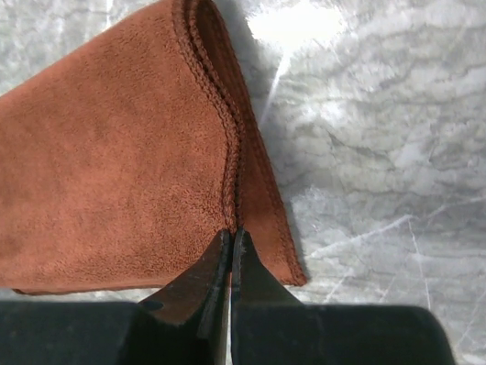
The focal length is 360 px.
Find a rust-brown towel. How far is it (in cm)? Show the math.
Location: (95, 178)
Opposite edges: (117, 24), (125, 287)
Size in the image = sqrt((125 - 117)^2 + (287 - 24)^2) = 263 px
Real size: about 15.4 cm
Depth = focal length * real size / size in the image = 360 * 15.4 / 263 = 21.1 cm
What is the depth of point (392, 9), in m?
0.14
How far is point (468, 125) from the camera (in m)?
0.14
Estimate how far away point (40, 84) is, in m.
0.22
